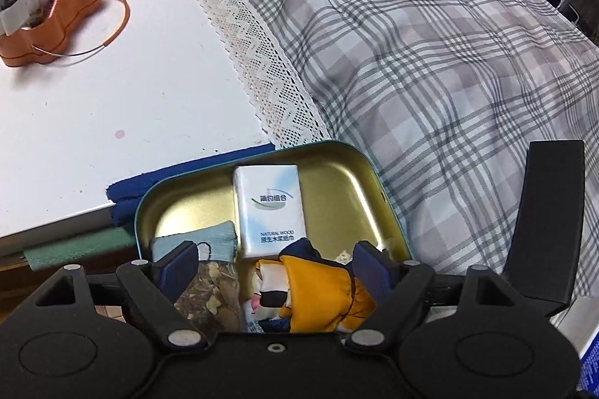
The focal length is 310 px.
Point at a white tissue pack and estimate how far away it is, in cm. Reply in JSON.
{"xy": [269, 190], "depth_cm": 23.7}
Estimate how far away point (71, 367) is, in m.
0.04
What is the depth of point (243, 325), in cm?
18.8
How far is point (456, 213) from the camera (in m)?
0.22
